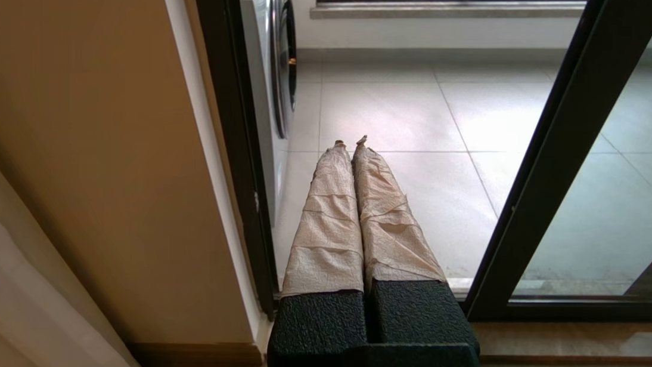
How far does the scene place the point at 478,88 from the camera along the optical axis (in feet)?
6.417

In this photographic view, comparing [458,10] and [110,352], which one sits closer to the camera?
[110,352]

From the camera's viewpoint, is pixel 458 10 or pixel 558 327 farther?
pixel 458 10

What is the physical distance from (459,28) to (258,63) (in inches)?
61.79

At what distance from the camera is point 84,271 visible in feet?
2.301

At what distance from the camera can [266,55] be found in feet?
2.888

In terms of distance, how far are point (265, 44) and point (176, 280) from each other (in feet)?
1.759

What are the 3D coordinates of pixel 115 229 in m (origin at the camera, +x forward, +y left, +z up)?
(0.622, 0.340, -0.074)

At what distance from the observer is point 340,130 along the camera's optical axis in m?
1.692

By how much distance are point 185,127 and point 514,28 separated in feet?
6.816

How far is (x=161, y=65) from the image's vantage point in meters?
0.437

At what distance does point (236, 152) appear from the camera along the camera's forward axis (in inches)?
24.59

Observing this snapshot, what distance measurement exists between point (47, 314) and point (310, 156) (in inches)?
42.58

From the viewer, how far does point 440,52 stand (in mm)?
2145

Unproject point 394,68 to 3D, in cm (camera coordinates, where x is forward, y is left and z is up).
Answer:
(212.2, -36.8, 62.3)

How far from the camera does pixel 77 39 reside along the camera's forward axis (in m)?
0.416

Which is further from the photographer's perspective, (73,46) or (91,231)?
(91,231)

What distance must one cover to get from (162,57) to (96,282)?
0.503m

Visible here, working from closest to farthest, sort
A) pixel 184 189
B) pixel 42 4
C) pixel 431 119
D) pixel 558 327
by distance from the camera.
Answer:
pixel 42 4 < pixel 184 189 < pixel 558 327 < pixel 431 119

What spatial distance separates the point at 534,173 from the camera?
2.237 feet

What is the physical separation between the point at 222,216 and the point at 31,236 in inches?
10.57

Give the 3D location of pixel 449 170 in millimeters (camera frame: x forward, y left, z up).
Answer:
(1487, -462, 50)

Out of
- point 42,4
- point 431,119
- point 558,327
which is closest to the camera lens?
point 42,4
